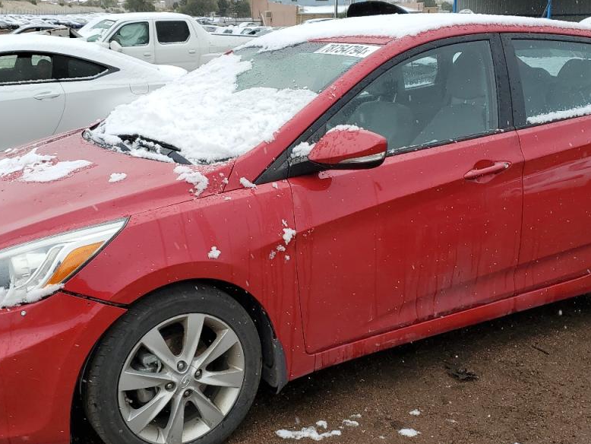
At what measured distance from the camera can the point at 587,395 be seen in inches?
125

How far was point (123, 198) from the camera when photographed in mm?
2557

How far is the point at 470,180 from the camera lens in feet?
10.1

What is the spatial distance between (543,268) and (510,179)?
0.55 m

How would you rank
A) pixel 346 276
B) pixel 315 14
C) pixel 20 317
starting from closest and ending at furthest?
pixel 20 317
pixel 346 276
pixel 315 14

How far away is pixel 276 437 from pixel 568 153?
1880 mm

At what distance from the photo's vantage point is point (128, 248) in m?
2.42

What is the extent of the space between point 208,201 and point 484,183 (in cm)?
126

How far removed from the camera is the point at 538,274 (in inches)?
136

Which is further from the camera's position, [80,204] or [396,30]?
[396,30]

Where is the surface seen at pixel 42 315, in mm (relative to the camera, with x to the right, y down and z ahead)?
(-826, 307, 2336)

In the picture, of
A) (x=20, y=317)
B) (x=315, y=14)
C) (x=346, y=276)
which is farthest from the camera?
(x=315, y=14)

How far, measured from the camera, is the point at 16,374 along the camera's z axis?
234cm

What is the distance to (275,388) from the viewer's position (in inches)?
114

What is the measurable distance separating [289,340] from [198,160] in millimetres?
797

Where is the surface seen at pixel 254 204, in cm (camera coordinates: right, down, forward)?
(-15, -7, 266)

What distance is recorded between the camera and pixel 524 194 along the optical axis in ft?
10.6

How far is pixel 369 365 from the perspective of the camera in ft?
11.4

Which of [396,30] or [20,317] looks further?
[396,30]

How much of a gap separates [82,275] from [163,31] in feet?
40.1

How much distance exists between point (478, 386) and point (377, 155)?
1.25m

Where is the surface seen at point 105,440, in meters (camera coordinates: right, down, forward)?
(-0.68, 0.78, 2.54)

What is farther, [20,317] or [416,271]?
[416,271]
